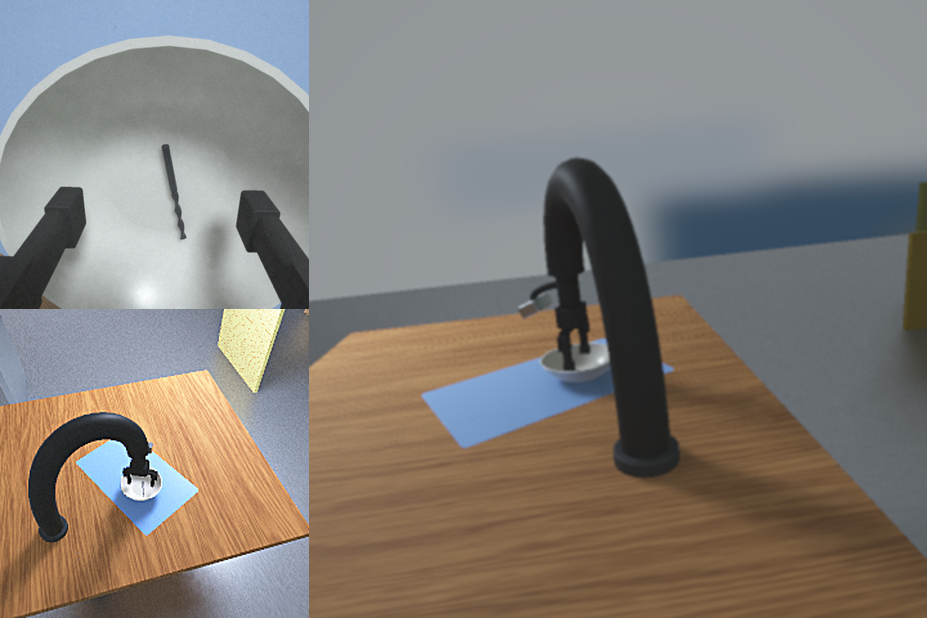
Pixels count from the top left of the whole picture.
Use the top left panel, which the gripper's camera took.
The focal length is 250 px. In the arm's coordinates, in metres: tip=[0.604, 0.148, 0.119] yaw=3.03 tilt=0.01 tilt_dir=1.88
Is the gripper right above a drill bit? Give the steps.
Drill bit: pixel (173, 187)
Where the gripper would land: (160, 182)
Offset right in the image ≈ 0.007 m
Offset up in the image ≈ -0.001 m
Image right, in the arm's axes = (cos(yaw), sin(yaw)) = (cos(3.03), sin(3.03)) = (-0.994, 0.111)
Image up, in the arm's axes = (-sin(yaw), cos(yaw)) = (-0.111, -0.994)
Move = offset right × image right + offset up × image up = 0.007 × (-0.994, 0.111) + (-0.001) × (-0.111, -0.994) = (-0.007, 0.002) m
New position = tip + move = (0.604, 0.148) + (-0.007, 0.002) = (0.597, 0.150) m
Distance to move = √((-0.007)² + 0.002²) = 0.007 m
Lined up (within 0.02 m)? 0.007 < 0.02, so yes
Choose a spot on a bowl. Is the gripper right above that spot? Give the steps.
Bowl: pixel (125, 181)
Where the gripper would land: (160, 182)
Offset right in the image ≈ -0.019 m
Offset up in the image ≈ 0.000 m
Image right, in the arm's axes = (cos(yaw), sin(yaw)) = (cos(3.03), sin(3.03)) = (-0.994, 0.111)
Image up, in the arm's axes = (-sin(yaw), cos(yaw)) = (-0.111, -0.994)
Move = offset right × image right + offset up × image up = -0.019 × (-0.994, 0.111) + 0.000 × (-0.111, -0.994) = (0.019, -0.002) m
New position = tip + move = (0.604, 0.148) + (0.019, -0.002) = (0.623, 0.146) m
Distance to move = √(0.019² + (-0.002)²) = 0.019 m
Lined up (within 0.02 m)? 0.019 < 0.02, so yes
